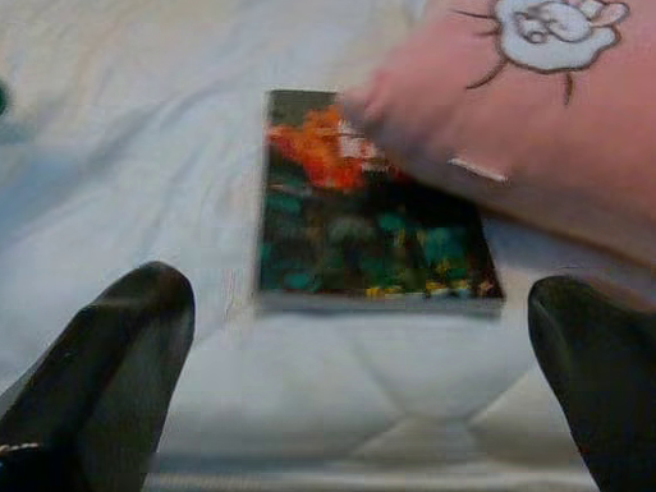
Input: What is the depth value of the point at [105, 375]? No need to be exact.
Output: I'd estimate 6 cm.
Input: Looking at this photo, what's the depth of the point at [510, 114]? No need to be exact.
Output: 28 cm, roughly.
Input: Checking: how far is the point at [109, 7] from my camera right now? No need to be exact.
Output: Roughly 54 cm.
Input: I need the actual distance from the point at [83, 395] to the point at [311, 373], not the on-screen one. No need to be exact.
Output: About 24 cm, straight-line.
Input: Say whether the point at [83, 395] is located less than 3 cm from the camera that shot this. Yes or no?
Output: no
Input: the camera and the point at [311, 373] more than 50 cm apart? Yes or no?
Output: no
